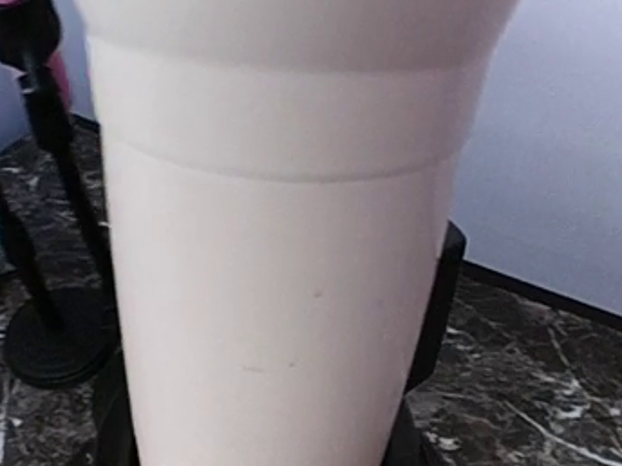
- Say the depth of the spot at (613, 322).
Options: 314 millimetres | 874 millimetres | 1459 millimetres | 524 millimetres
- 524 millimetres
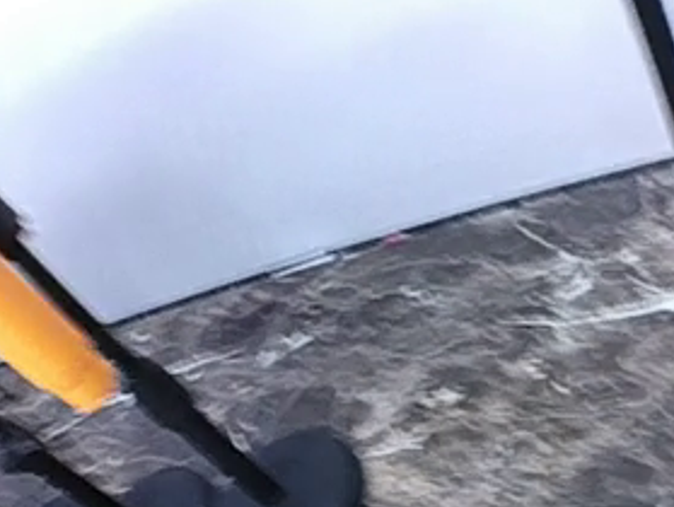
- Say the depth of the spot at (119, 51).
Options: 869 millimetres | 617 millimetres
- 617 millimetres
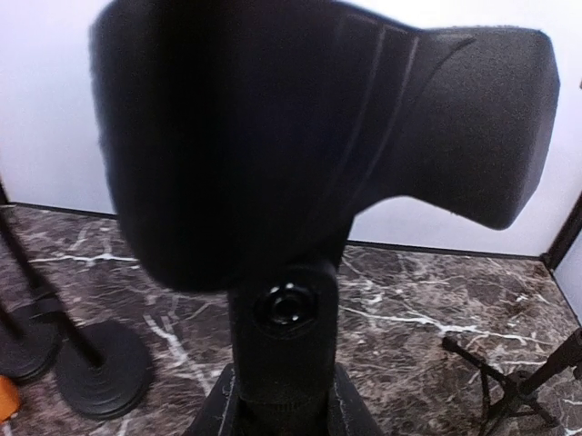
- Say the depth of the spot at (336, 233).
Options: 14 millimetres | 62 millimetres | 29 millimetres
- 62 millimetres
